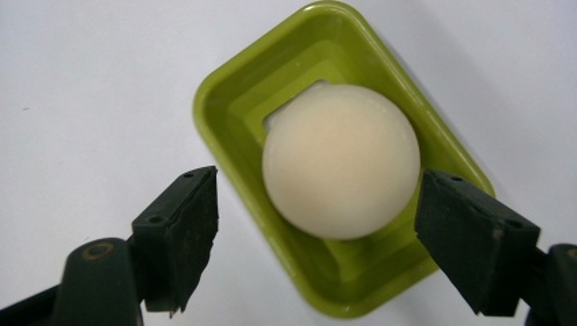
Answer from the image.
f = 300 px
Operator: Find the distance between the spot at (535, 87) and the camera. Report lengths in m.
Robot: 0.151
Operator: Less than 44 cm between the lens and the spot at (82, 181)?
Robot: Yes.
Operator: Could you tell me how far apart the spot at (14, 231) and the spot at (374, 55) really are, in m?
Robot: 0.242
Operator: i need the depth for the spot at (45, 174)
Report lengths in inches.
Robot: 7.5
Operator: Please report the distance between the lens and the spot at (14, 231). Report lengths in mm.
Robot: 191
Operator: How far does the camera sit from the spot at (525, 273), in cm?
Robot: 6.4
